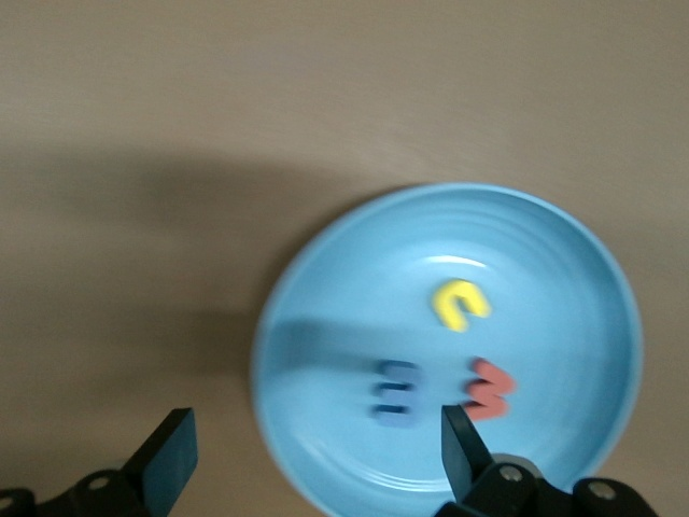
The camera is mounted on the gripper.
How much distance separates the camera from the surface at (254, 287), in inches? 8.6 inches
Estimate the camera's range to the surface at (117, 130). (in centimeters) 20.0 centimeters
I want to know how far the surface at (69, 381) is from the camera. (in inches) 8.7 inches
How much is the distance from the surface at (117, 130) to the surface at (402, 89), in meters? 0.140 meters
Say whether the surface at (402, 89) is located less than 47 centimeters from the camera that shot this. yes
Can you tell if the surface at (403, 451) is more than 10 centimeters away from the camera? yes
